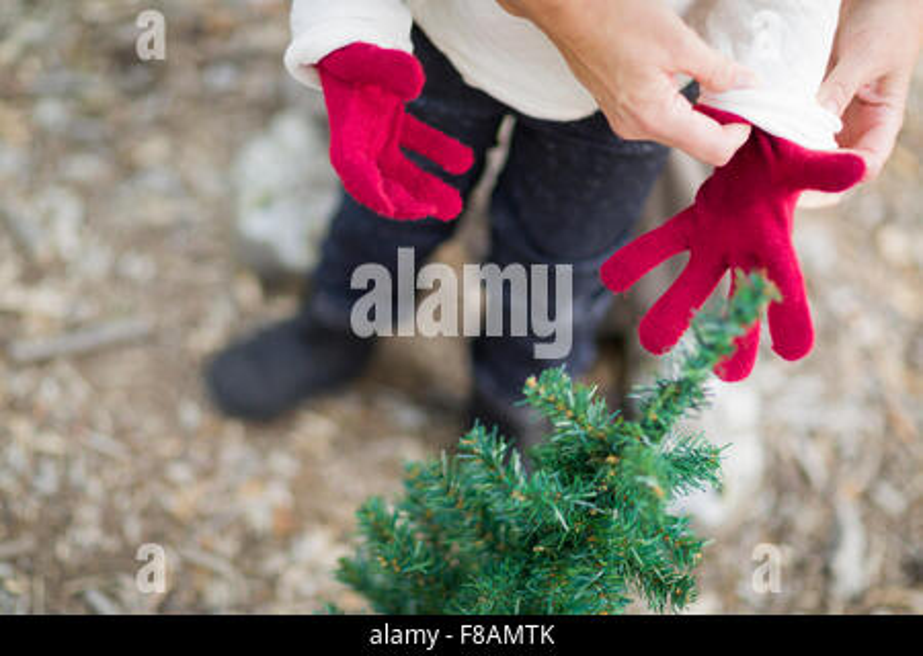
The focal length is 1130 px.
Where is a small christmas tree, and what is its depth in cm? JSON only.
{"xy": [556, 505], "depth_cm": 53.6}
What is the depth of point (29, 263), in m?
1.011
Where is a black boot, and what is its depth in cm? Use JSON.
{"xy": [286, 367], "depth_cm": 96.5}
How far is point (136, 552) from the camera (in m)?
0.847
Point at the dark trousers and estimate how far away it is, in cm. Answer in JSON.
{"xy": [528, 216], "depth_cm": 74.9}
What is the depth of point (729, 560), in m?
0.900
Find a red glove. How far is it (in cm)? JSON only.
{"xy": [737, 242], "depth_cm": 57.0}
